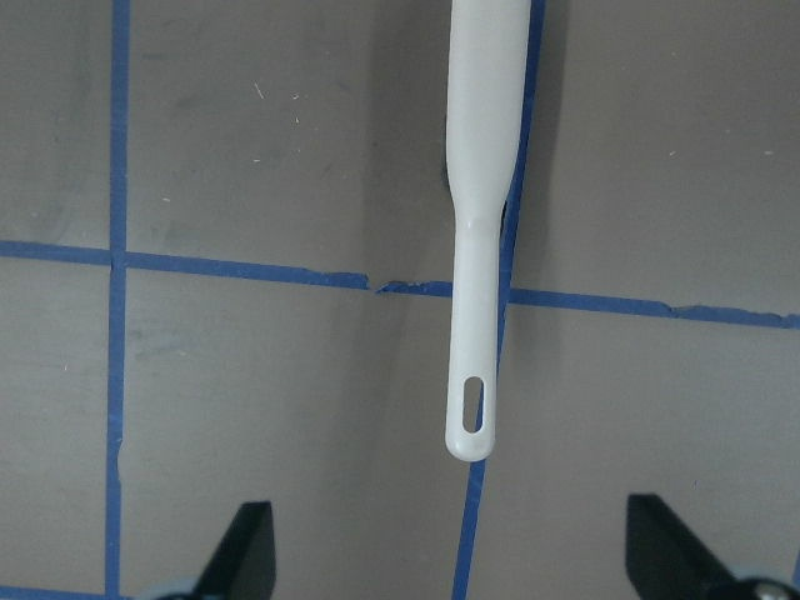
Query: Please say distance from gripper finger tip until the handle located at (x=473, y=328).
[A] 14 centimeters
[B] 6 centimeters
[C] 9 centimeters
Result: A
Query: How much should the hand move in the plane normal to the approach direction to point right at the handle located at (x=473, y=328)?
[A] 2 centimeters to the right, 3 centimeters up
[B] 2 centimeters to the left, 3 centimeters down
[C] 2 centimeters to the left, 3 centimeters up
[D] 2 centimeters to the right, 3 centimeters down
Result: A
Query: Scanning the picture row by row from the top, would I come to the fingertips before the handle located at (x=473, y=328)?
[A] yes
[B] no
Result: B
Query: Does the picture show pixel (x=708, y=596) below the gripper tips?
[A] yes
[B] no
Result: A
